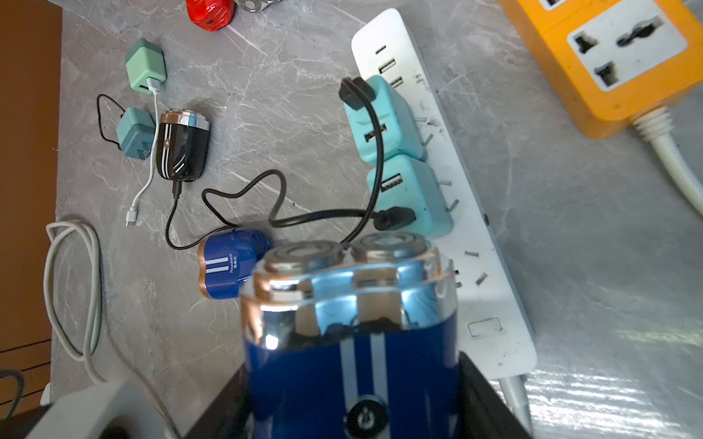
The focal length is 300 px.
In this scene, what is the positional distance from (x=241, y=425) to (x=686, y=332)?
0.665 ft

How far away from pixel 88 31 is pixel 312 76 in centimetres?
49.9

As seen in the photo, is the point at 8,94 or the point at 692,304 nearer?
the point at 692,304

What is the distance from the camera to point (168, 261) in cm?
35.9

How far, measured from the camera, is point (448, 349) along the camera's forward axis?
0.076 meters

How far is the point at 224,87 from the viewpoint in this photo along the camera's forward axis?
0.319m

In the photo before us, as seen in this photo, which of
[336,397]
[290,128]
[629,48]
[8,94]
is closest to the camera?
[336,397]

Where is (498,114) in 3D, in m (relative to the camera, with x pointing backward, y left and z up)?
(-0.188, -0.094, 0.064)

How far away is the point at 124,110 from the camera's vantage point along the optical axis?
0.400 m

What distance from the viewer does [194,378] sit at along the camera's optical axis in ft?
1.084

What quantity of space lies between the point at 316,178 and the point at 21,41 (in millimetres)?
662

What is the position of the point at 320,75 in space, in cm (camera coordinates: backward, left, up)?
(-25.7, 2.7, 11.9)

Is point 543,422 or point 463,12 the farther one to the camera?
point 463,12

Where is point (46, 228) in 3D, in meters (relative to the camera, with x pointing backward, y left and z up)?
(-0.493, 0.486, -0.012)

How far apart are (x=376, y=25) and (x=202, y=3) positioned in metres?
0.206

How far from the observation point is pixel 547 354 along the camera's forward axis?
0.577 feet

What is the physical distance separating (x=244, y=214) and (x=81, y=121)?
0.408m

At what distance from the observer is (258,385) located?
0.245ft

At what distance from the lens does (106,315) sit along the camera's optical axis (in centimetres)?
42.6

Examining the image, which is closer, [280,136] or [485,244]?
[485,244]

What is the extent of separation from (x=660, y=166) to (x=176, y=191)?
389mm

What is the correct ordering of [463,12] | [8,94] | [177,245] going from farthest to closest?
1. [8,94]
2. [177,245]
3. [463,12]

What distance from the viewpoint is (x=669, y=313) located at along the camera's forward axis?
0.150 meters
